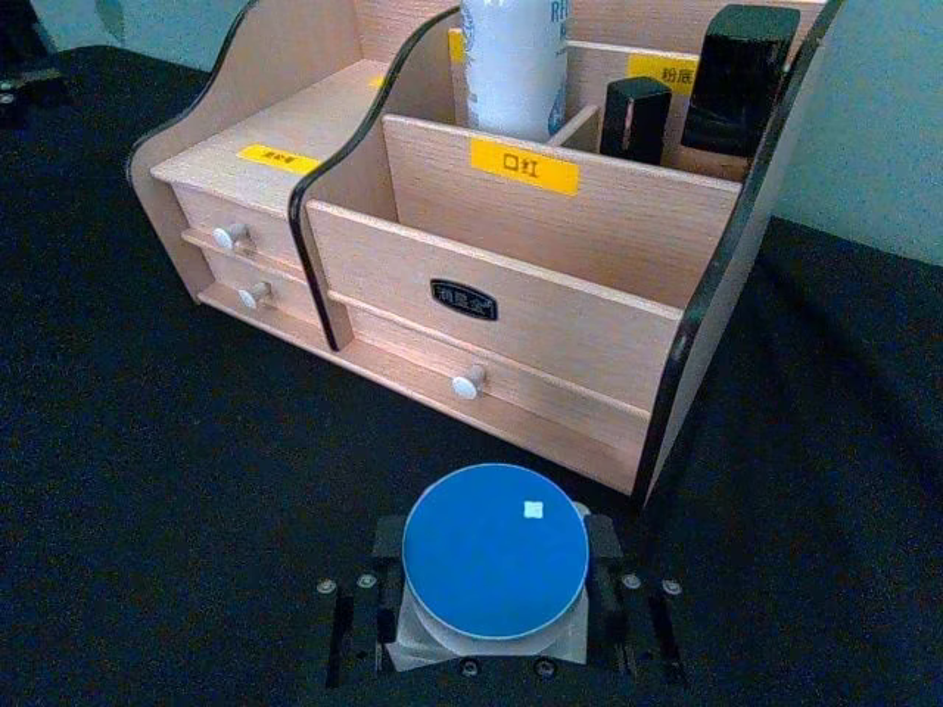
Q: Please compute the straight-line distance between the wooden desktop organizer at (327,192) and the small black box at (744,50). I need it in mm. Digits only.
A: 168
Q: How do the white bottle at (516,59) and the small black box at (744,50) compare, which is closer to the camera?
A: small black box
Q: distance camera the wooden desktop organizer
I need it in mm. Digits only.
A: 254
